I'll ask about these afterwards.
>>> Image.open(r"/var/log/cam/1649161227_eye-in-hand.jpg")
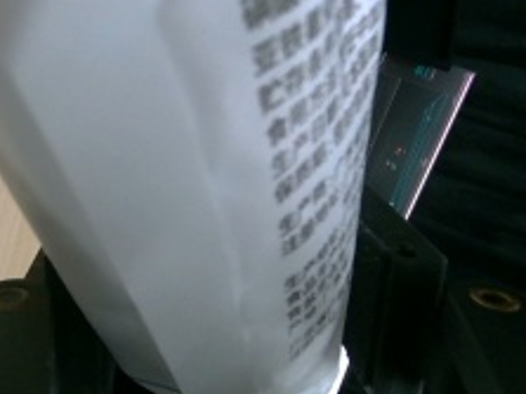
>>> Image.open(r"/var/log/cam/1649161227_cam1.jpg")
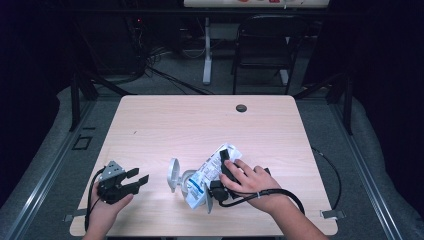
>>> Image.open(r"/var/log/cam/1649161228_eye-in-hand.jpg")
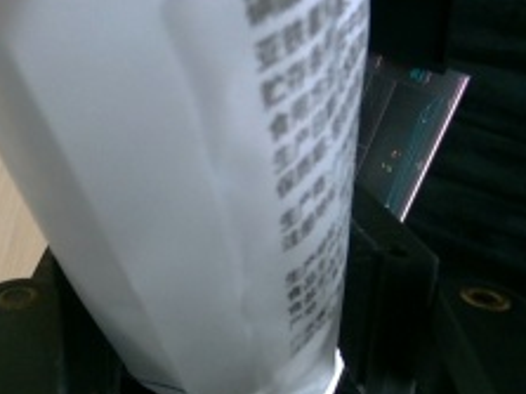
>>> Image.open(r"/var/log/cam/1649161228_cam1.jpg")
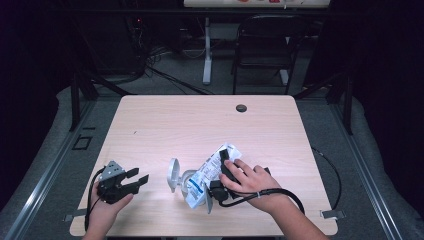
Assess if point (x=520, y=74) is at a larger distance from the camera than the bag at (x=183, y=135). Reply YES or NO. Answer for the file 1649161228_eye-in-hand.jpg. YES.
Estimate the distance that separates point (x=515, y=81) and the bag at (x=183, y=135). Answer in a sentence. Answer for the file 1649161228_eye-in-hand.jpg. It's about 160.9 cm.
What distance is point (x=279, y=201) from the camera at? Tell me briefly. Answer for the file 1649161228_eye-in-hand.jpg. Depth: 6.2 cm.
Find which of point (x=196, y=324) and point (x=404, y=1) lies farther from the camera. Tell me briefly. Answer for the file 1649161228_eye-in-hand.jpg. Point (x=404, y=1), by depth.
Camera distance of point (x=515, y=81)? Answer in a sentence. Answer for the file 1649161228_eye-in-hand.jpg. That's 148.3 cm.
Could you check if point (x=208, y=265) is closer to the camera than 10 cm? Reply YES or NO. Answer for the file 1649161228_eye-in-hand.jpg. YES.
